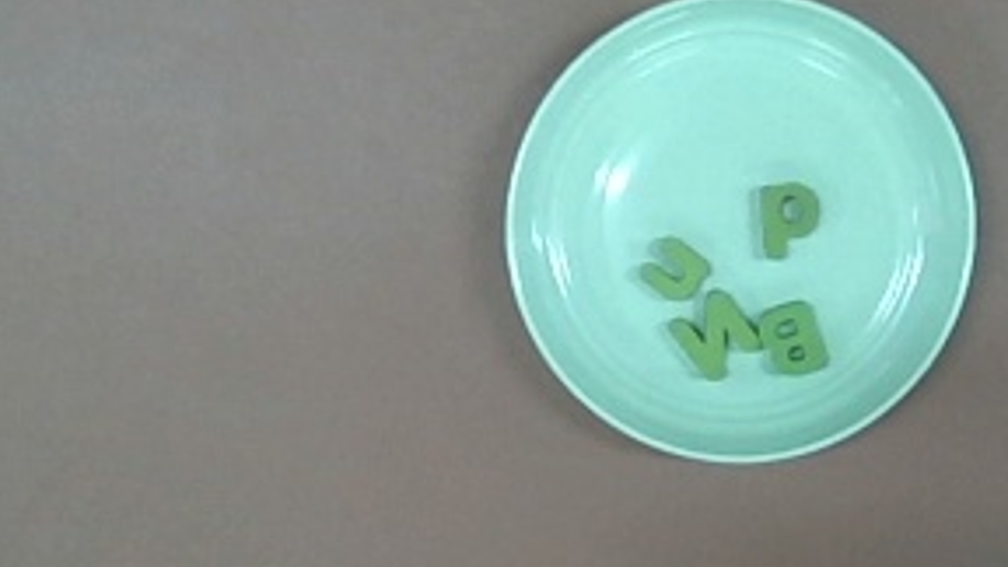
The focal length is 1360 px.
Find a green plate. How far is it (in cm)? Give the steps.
Location: (740, 222)
Edges: (509, 225), (974, 225)
Apparent span = 974 - 509 = 465 px
True span ≈ 19.9 cm
Depth = focal length · true span / apparent span = 1360 · 19.9 / 465 = 58.2 cm
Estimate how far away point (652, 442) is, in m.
0.588
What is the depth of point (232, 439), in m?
0.609
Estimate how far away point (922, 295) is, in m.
0.595
